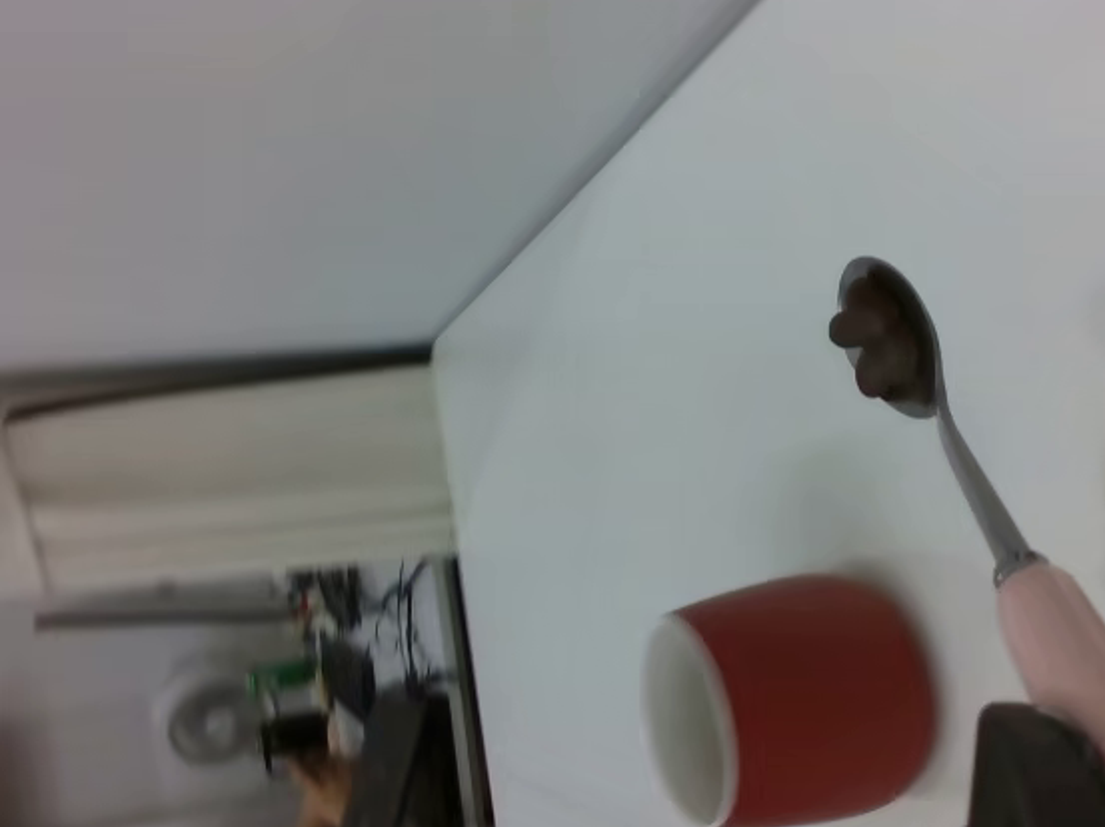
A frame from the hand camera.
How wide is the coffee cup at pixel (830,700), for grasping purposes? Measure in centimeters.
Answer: 10.6cm, roughly.
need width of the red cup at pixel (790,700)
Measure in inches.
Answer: 4.2in
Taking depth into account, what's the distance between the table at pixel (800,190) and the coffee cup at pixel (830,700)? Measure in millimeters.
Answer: About 199mm, straight-line.
